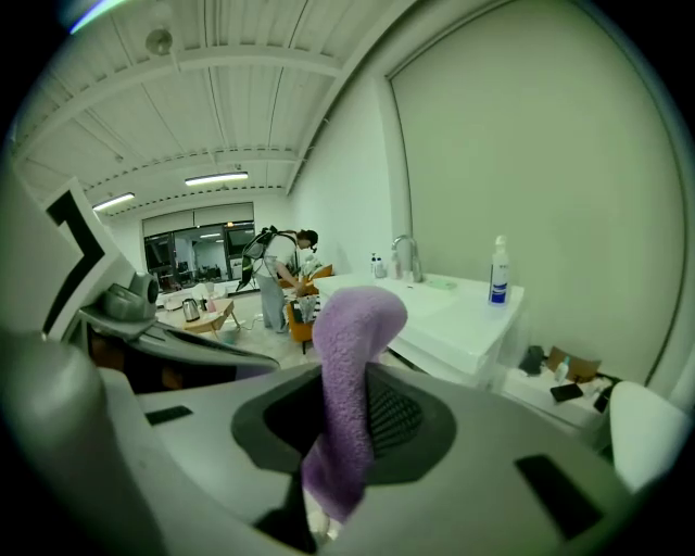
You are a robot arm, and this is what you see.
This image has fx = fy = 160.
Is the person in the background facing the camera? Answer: No, the person is bent over and turned to the side.
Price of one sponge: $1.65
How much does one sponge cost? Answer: One sponge costs $1.65.
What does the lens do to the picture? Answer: It gives a wide fisheye view with curved lines and dark corners.
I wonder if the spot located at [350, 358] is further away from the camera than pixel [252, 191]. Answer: No.
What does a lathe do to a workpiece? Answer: A lathe spins the workpiece so that a cutting tool can shape it.
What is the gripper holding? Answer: It is holding a fuzzy purple cloth.
